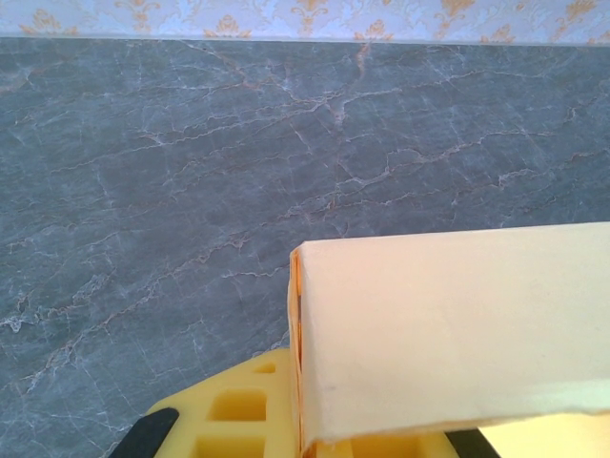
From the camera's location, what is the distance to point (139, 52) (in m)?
0.292

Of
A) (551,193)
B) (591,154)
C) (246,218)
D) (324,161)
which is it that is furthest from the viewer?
(591,154)

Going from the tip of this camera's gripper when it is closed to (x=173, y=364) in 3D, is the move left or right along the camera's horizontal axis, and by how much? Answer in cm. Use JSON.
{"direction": "left", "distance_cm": 7.0}

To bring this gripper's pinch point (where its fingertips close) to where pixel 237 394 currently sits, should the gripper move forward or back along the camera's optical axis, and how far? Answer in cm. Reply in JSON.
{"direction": "back", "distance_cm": 2.3}

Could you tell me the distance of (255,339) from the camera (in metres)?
0.215

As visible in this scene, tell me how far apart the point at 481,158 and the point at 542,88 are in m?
0.127

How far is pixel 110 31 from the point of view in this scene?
1.008 feet

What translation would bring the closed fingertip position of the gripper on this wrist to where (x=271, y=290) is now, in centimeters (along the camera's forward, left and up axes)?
(13.5, 1.9, -0.2)

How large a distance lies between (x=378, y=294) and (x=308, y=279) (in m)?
0.013

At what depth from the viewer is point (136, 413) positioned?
189 millimetres

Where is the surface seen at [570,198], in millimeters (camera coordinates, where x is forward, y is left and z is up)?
(300, -218, 25)

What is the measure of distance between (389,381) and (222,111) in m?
0.261

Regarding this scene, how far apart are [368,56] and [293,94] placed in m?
0.088

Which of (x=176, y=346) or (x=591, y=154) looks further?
(x=591, y=154)

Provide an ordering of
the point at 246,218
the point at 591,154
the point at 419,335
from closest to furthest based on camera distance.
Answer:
the point at 419,335 < the point at 246,218 < the point at 591,154

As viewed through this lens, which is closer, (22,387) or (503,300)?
(503,300)

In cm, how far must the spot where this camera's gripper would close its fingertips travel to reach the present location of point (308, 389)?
3.8

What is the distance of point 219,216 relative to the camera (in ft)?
0.799

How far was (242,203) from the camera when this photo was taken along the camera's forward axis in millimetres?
250

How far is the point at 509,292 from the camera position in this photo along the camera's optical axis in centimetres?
6.6

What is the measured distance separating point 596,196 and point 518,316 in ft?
1.057

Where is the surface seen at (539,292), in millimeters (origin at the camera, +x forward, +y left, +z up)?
(66, -43, -11)

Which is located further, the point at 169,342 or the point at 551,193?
the point at 551,193

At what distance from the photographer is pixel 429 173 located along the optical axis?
28.7 cm

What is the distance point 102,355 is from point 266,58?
9.86 inches

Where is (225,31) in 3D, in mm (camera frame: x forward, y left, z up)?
(323, 65, 172)

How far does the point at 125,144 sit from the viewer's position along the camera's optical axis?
255 mm
